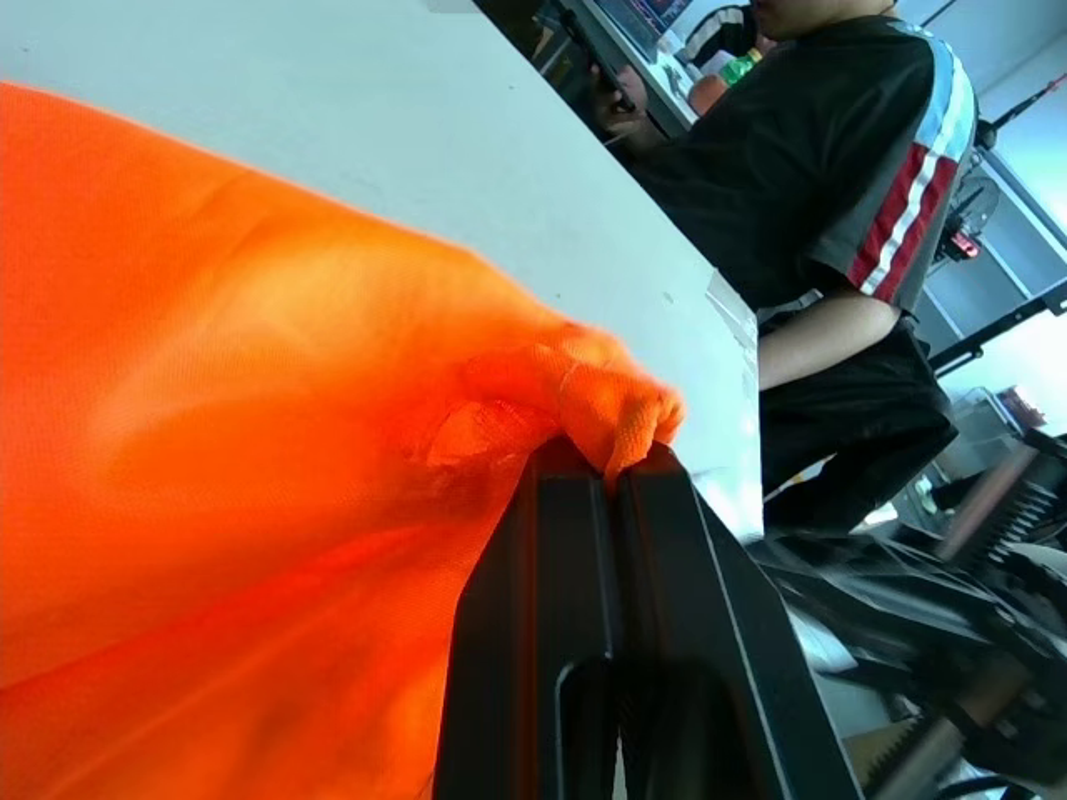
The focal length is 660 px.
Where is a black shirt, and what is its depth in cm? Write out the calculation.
Pixel: (812, 182)
Endpoints: (755, 69), (925, 271)
Size in the image = √((925 - 755)² + (271 - 69)²) = 264 px
Physical size ≈ 35.3 cm
Distance from the camera = focal length · physical size / size in the image = 660 · 35.3 / 264 = 88.2 cm
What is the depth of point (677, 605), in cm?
6.2
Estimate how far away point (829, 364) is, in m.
0.838
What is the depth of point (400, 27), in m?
0.404
